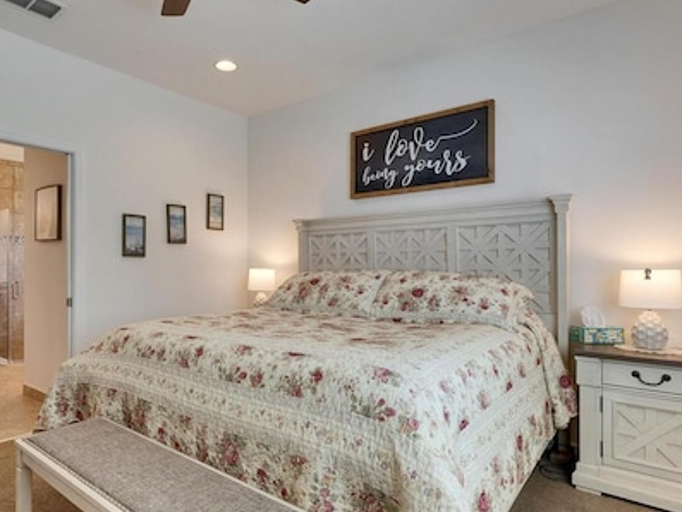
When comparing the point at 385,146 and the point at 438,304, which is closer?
the point at 438,304

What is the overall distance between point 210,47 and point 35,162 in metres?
2.09

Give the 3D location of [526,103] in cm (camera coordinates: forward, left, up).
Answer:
(330, -122, 102)

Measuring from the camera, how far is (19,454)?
1670 millimetres

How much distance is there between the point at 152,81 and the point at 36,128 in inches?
43.5

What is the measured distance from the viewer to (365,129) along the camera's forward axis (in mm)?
3951

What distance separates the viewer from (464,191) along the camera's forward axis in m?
3.52

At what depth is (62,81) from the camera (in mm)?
3098

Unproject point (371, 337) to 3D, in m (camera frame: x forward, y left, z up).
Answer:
(2.14, -0.13, -0.38)

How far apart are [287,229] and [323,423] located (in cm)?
309

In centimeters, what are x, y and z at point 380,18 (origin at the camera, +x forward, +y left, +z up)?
(298, -23, 152)

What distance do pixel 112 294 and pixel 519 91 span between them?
132 inches

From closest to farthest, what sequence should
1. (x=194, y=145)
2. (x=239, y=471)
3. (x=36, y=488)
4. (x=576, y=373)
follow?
(x=239, y=471), (x=36, y=488), (x=576, y=373), (x=194, y=145)

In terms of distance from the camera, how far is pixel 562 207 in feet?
9.95

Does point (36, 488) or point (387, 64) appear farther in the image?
point (387, 64)

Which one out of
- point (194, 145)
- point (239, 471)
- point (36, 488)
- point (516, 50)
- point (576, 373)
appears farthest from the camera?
point (194, 145)

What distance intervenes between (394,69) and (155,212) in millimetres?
2320

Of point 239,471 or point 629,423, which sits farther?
point 629,423

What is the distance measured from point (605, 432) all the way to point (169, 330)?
7.59 ft

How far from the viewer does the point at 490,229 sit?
332 cm

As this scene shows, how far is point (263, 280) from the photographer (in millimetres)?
4190

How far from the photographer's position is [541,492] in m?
2.57

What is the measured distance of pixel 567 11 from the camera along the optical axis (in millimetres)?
3083
